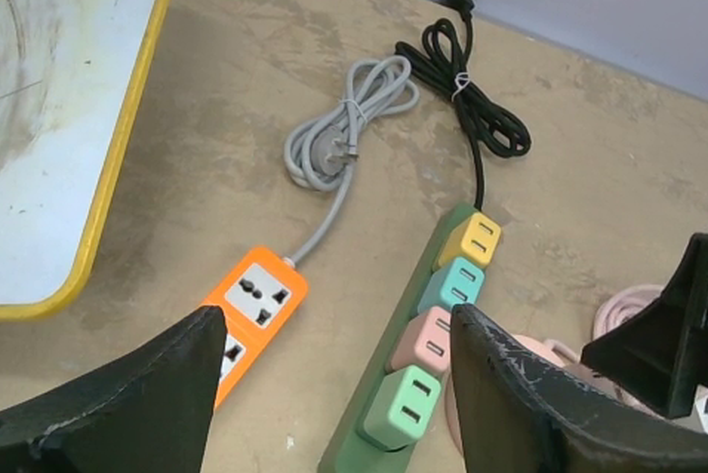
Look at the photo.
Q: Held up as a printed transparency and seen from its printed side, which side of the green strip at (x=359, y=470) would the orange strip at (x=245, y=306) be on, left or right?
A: Left.
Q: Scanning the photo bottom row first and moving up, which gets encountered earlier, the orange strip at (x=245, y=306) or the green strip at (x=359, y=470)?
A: The green strip.
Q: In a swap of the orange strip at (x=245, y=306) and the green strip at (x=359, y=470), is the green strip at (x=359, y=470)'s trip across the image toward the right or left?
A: Left.
